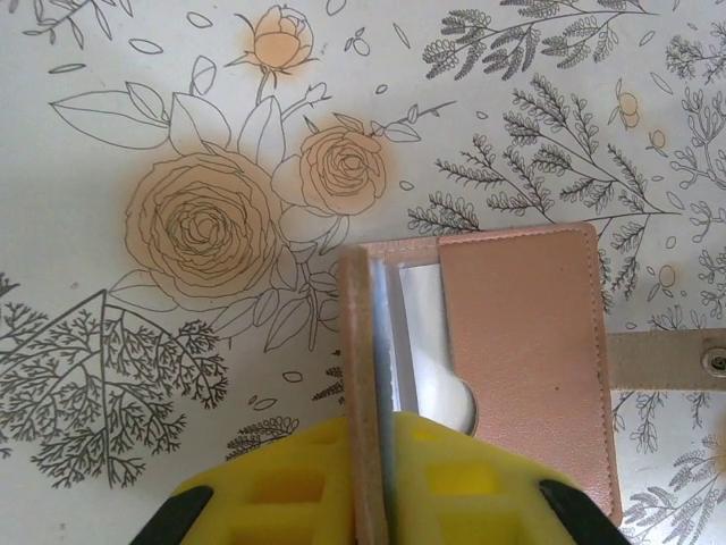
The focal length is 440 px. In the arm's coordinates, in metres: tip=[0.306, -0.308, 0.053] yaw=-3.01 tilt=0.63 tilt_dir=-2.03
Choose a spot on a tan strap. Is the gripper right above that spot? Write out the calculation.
Tan strap: pixel (669, 361)
Where the gripper would land: (329, 401)
Error right in the image ≈ 0.117 m
Error up in the image ≈ 0.006 m
Image right, in the arm's axes = (cos(yaw), sin(yaw)) = (cos(-3.01), sin(-3.01)) = (-0.991, -0.131)
Image up, in the arm's axes = (-sin(yaw), cos(yaw)) = (0.131, -0.991)
Move = error right * image right + error up * image up = 0.117 * (-0.991, -0.131) + 0.006 * (0.131, -0.991) = (-0.115, -0.021) m
Target = tip + move = (0.306, -0.308) + (-0.115, -0.021) = (0.191, -0.329) m
Distance to move = sqrt((-0.115)^2 + (-0.021)^2) = 0.117 m
Lined up (within 0.02 m)? 0.117 >= 0.02, so no
